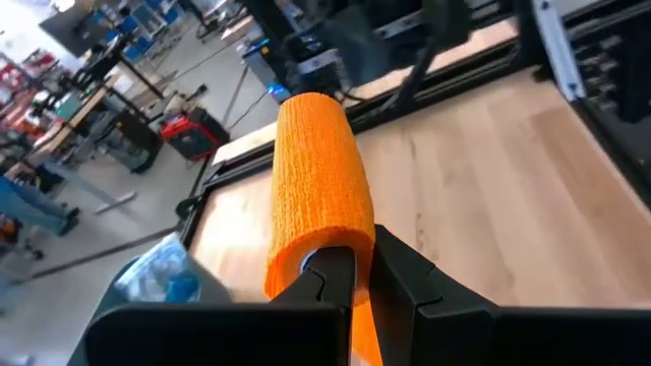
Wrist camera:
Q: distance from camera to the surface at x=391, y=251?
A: 0.08 m
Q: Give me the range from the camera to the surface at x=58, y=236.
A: 3.89 m
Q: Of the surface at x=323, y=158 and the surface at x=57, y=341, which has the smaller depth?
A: the surface at x=323, y=158
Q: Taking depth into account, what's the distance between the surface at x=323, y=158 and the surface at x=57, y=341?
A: 3.33 m
